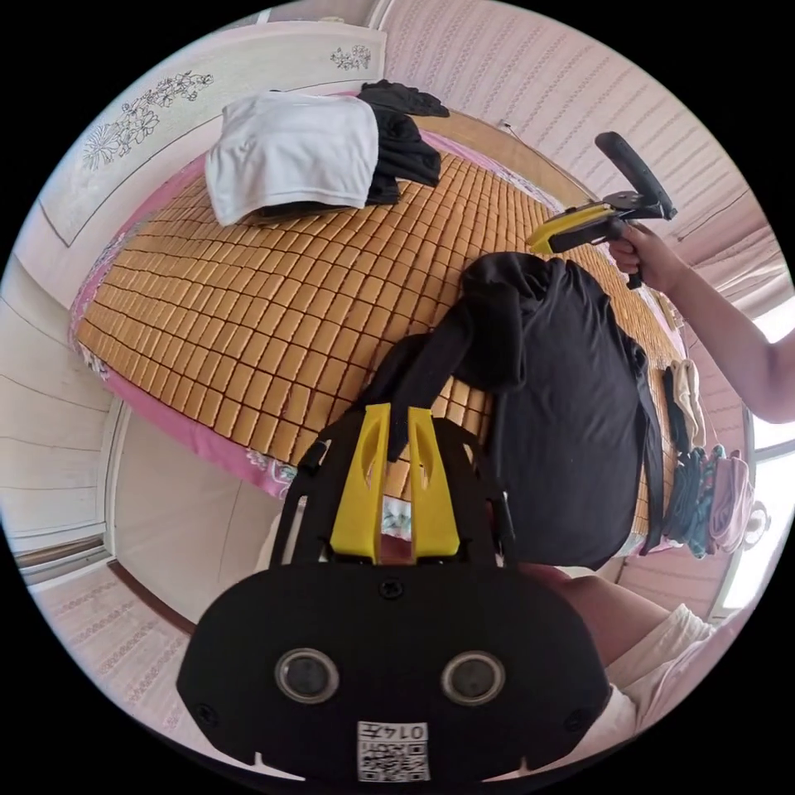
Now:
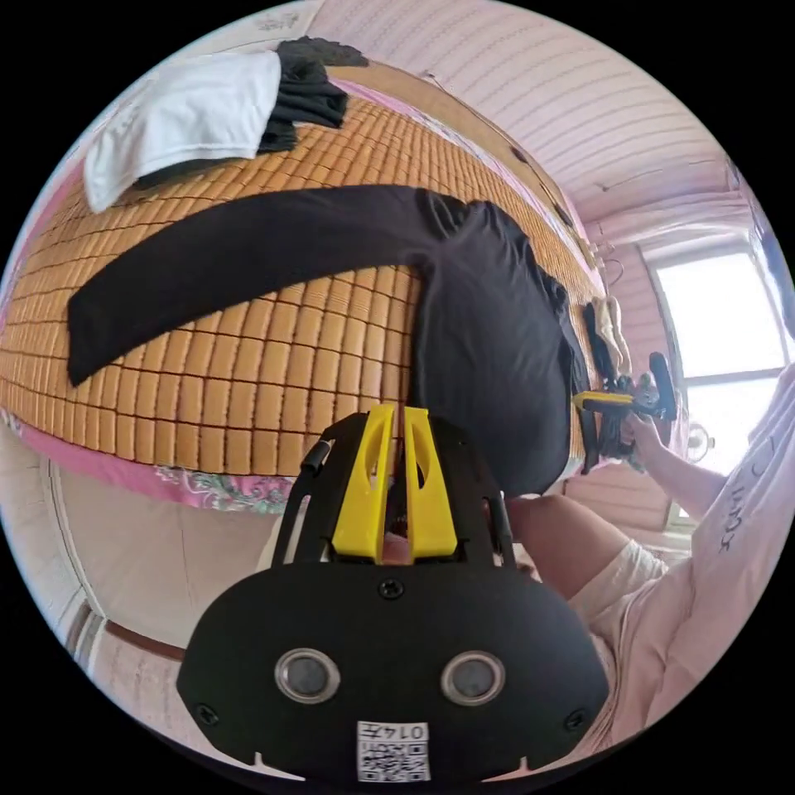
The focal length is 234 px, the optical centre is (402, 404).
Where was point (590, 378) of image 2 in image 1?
[665, 449]
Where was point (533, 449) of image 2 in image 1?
[595, 518]
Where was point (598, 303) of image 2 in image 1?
[677, 367]
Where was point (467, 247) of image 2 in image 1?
[549, 305]
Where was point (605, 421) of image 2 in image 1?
[674, 496]
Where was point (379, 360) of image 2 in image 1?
[463, 405]
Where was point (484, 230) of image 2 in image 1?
[567, 290]
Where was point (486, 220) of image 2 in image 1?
[569, 280]
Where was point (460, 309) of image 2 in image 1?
[538, 364]
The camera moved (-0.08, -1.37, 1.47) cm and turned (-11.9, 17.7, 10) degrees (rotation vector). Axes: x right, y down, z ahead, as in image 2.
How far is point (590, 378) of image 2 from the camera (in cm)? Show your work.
Same point in image 1: (665, 449)
Lens distortion: too large to triangulate
Depth by eye ≈ 62.5 cm
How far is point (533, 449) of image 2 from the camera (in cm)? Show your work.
Same point in image 1: (595, 518)
Lens distortion: too large to triangulate
Depth by eye ≈ 40.5 cm
